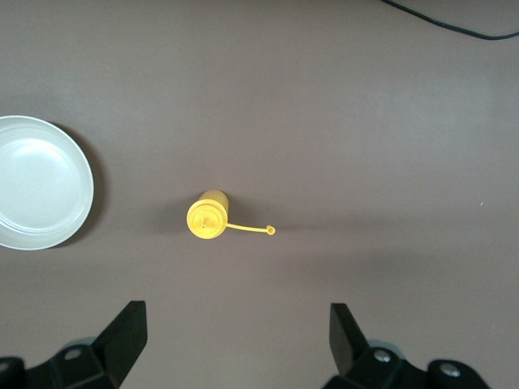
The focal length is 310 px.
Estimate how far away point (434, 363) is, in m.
0.100
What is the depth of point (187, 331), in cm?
53.0
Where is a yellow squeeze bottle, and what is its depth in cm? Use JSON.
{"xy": [208, 218], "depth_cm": 35.6}
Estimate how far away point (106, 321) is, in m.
0.518
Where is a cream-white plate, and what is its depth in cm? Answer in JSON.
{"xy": [45, 173], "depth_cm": 47.5}
